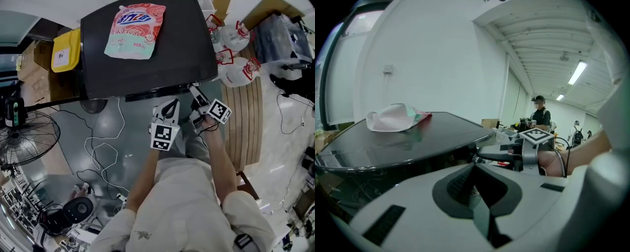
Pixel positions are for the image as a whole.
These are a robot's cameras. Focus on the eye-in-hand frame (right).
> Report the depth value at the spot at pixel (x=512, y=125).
It's about 123.0 in away.
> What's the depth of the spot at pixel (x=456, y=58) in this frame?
About 28.6 in.
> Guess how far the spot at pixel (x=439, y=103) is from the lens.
Looks like 31.5 in.
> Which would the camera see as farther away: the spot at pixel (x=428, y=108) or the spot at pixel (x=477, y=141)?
The more distant is the spot at pixel (x=428, y=108).
